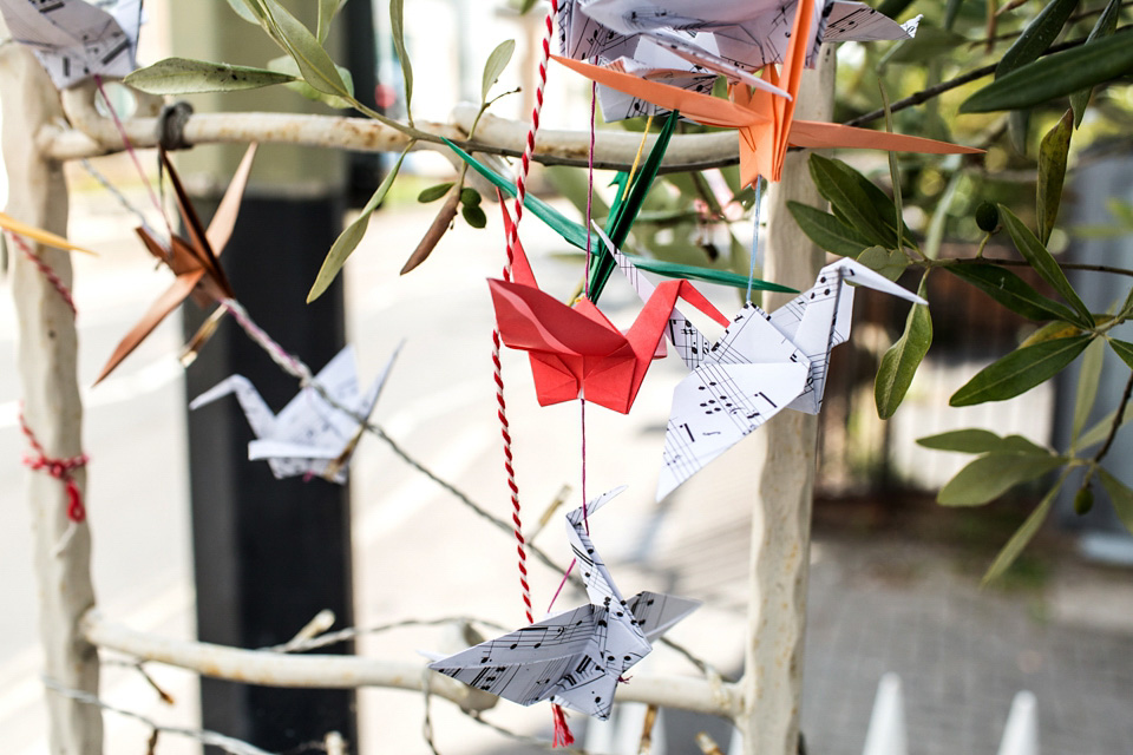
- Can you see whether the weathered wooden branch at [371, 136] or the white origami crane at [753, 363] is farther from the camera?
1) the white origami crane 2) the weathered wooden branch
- 2) the weathered wooden branch
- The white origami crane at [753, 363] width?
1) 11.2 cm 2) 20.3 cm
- 1) 11.2 cm
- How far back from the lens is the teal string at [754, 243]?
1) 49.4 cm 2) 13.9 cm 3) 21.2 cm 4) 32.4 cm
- 1) 49.4 cm
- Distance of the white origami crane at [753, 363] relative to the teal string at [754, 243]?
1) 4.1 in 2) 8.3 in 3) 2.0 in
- 3) 2.0 in
